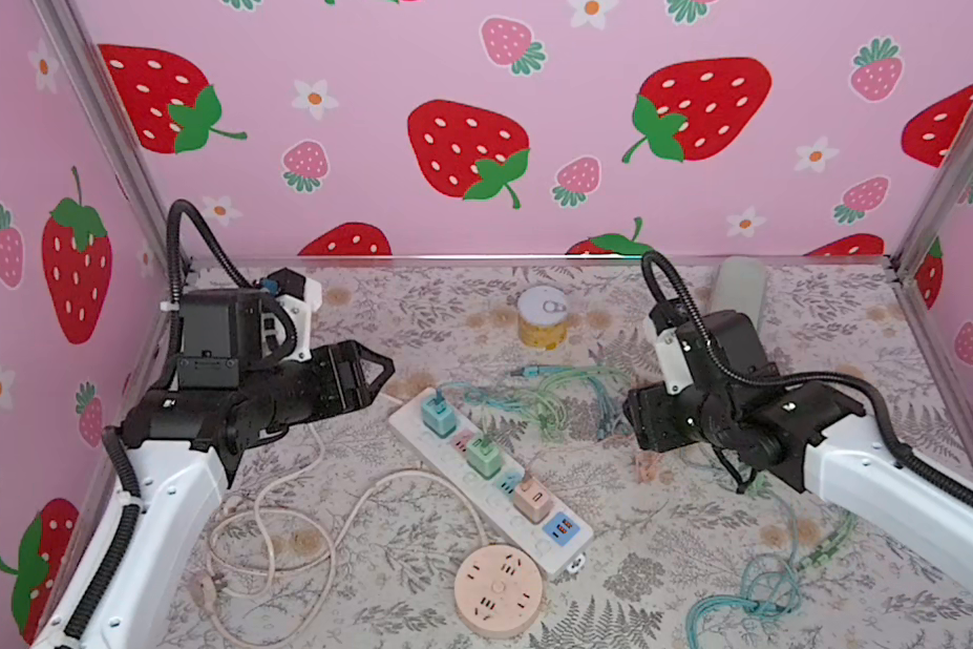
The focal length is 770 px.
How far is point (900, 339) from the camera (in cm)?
115.0
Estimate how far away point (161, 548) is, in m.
0.48
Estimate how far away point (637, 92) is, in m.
1.06
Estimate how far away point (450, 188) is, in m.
1.17
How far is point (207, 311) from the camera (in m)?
0.61
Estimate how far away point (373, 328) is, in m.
1.16
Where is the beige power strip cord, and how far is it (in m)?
(323, 607), 0.889 m
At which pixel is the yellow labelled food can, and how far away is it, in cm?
(542, 311), 110.5 cm
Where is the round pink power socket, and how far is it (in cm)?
(499, 589), 87.3 cm
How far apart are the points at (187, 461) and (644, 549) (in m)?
0.59
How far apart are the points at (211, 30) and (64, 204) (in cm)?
28.8
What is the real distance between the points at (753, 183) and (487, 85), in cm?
44.0
